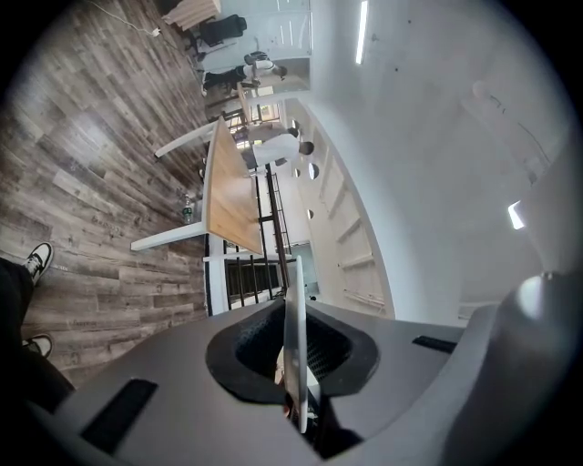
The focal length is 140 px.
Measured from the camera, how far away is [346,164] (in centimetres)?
183.2

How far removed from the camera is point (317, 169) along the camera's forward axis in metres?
3.69

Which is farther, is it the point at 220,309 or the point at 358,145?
the point at 358,145

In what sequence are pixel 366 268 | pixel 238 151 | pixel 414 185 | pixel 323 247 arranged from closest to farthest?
pixel 238 151
pixel 414 185
pixel 366 268
pixel 323 247

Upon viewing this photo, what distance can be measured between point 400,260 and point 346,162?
154.4 centimetres

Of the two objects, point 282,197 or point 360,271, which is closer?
point 360,271

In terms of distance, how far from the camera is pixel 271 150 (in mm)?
1586

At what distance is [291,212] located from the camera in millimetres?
6755

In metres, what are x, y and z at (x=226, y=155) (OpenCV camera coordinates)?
(-0.447, -0.555, 0.849)

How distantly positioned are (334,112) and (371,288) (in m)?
4.86

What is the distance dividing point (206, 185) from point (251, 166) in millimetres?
1190

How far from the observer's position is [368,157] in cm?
191.0

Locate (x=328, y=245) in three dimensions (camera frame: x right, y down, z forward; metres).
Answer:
(1.738, 0.539, 6.000)

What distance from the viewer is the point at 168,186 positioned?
100.6 cm

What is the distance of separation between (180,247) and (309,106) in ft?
11.91

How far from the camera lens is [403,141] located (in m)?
1.74

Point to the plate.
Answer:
(294,346)

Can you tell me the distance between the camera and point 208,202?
579mm
